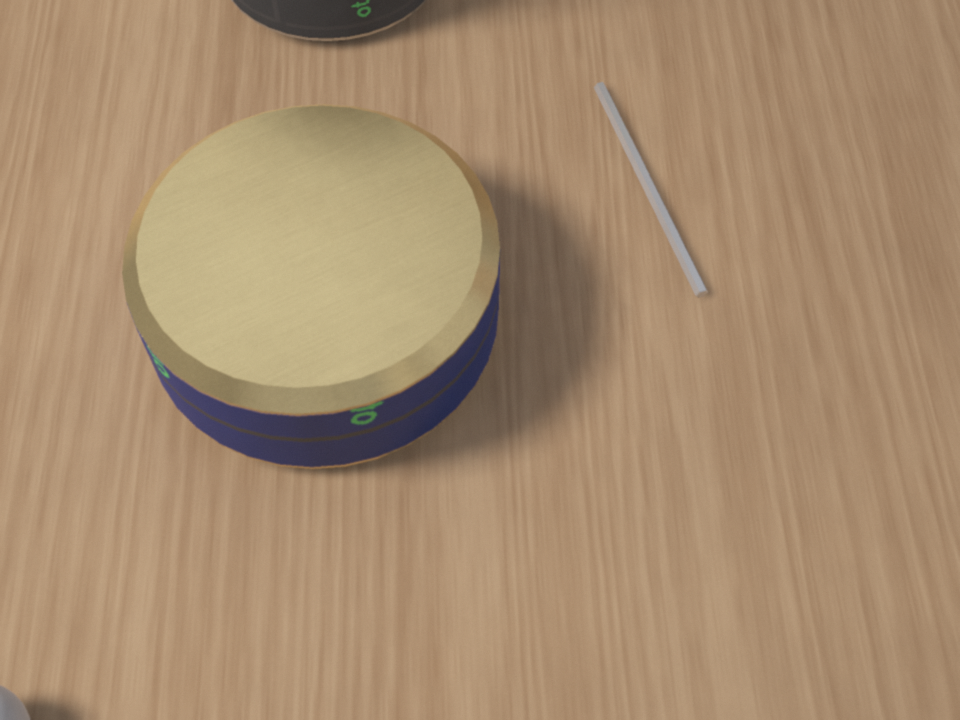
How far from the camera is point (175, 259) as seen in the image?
273 millimetres

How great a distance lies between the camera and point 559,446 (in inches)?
11.39

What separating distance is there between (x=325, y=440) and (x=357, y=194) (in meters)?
0.057

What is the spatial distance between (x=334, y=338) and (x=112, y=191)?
100mm

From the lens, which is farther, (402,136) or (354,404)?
(402,136)

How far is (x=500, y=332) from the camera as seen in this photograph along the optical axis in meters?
0.305

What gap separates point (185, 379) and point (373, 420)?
0.041m

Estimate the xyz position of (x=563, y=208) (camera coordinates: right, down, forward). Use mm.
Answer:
(22, -40, 324)

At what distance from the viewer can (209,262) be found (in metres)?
0.273

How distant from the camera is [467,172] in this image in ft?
0.944

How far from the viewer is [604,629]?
10.52 inches

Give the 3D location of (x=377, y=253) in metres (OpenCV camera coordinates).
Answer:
(-0.023, -0.024, 0.274)

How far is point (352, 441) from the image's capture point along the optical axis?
272 mm

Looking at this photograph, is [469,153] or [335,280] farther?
[469,153]

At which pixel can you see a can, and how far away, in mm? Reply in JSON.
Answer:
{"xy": [316, 284], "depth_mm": 270}

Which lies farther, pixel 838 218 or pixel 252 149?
pixel 838 218

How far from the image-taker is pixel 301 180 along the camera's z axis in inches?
11.19

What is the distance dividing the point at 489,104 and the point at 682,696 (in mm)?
168
